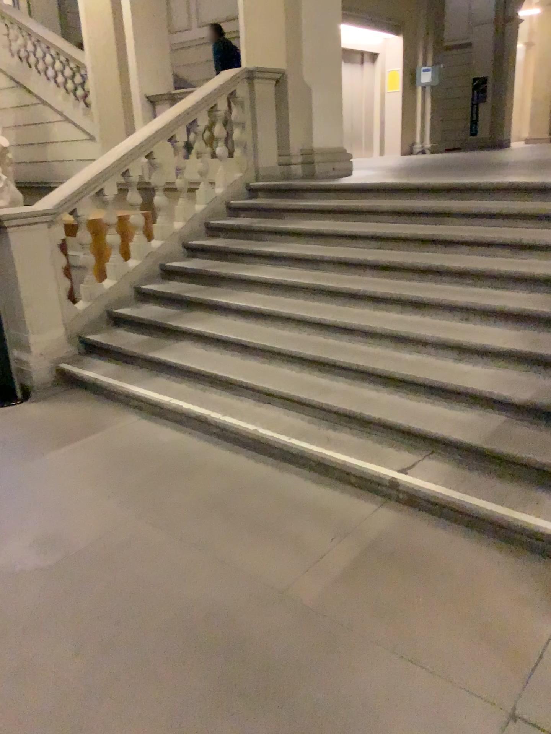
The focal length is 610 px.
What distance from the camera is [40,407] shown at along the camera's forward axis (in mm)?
4312

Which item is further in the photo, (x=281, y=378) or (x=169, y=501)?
(x=281, y=378)

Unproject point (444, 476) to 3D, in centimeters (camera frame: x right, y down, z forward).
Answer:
(81, 56, 288)

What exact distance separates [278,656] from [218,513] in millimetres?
929

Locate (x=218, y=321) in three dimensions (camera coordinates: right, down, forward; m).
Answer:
(-0.41, -0.27, 4.42)

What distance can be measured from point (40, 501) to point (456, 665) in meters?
2.10

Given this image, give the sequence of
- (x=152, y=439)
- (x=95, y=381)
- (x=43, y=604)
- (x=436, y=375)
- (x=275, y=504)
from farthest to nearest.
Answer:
(x=95, y=381)
(x=152, y=439)
(x=436, y=375)
(x=275, y=504)
(x=43, y=604)

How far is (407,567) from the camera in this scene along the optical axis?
2.47 m

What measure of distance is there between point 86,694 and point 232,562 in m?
0.77

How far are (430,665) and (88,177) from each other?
4.28 metres

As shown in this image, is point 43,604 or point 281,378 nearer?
point 43,604

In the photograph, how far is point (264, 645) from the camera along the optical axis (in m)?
2.12

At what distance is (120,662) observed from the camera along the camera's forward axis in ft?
6.82

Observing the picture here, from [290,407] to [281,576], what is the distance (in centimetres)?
142

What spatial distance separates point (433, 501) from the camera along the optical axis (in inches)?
111

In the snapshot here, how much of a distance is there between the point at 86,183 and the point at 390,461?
132 inches

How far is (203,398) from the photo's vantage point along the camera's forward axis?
3.89 meters

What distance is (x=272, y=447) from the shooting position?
11.3 feet

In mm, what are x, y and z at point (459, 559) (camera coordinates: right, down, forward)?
(763, 827, 2510)

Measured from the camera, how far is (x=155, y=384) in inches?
163

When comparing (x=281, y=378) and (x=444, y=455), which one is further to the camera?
(x=281, y=378)

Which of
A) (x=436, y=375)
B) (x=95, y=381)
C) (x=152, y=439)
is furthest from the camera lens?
(x=95, y=381)

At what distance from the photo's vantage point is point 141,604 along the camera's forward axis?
2.34 m
